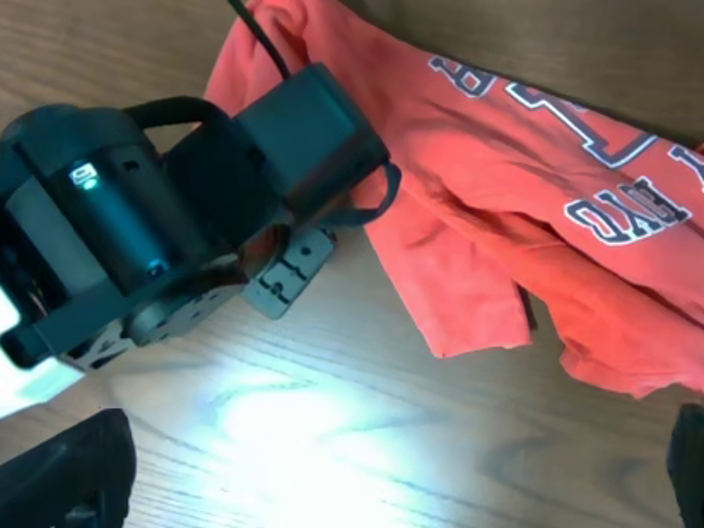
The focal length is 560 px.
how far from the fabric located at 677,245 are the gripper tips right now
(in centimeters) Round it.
Roughly 34 centimeters
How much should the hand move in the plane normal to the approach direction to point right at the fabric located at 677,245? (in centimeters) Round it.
Right by 19 centimeters, down by 8 centimeters
